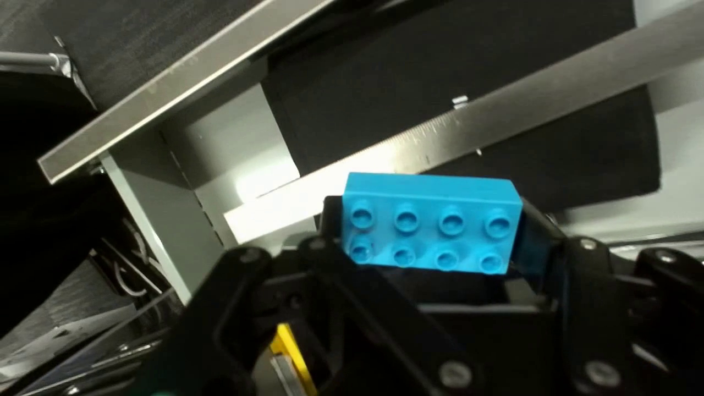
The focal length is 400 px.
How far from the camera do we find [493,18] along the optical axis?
0.778 ft

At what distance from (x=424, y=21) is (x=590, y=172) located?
12.9cm

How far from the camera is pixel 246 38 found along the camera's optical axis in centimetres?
23.2

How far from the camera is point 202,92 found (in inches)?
10.35

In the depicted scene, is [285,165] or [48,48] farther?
[48,48]

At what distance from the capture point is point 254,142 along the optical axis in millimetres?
331

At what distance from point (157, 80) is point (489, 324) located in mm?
246

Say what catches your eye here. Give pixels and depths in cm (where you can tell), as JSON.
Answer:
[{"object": "blue brick", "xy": [432, 223], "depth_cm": 14.9}, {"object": "metal ruler", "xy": [467, 128]}]

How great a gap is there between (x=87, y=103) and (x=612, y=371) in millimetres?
1683

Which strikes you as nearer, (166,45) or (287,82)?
(287,82)

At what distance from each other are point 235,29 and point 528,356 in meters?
0.224

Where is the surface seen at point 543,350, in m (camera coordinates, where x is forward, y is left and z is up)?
(0.083, -0.039, -0.031)

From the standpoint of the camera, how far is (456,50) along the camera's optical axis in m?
0.247

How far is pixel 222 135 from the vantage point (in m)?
0.336

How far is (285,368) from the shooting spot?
323 mm

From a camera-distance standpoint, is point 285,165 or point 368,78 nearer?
point 368,78

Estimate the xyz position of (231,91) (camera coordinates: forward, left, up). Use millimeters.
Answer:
(320, 97, 86)

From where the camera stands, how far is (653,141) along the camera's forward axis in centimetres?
20.3
